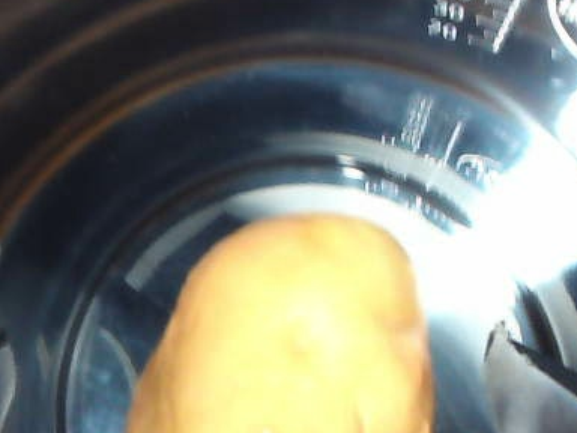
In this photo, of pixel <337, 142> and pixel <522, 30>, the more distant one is pixel <337, 142>.
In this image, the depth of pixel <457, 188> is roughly 18.7 cm.
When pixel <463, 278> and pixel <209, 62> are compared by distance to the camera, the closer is pixel <209, 62>.
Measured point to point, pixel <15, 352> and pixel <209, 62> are 9.0 cm apart.
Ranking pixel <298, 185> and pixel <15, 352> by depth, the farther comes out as pixel <298, 185>.
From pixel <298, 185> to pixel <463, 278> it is 5.5 cm.
